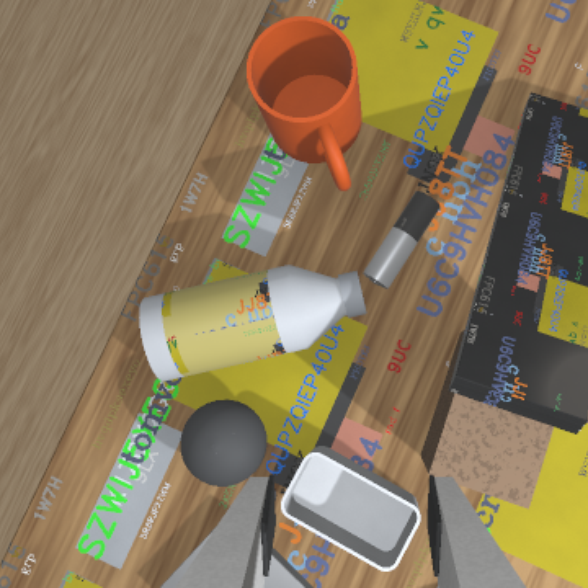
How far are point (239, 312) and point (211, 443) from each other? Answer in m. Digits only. 0.08
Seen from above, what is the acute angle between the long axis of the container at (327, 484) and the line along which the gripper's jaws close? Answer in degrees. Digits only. 28
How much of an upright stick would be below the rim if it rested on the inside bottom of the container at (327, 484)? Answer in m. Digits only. 0.04
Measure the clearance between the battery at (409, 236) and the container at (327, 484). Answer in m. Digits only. 0.12
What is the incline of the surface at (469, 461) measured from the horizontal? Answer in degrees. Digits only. 0
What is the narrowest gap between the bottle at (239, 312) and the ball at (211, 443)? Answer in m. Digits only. 0.02
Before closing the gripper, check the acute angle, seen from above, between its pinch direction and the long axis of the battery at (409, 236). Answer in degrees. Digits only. 57
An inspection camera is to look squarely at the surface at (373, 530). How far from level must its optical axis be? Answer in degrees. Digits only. 90
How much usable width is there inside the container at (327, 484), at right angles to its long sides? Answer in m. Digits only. 0.04
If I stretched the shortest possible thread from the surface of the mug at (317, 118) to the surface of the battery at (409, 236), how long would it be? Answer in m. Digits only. 0.04
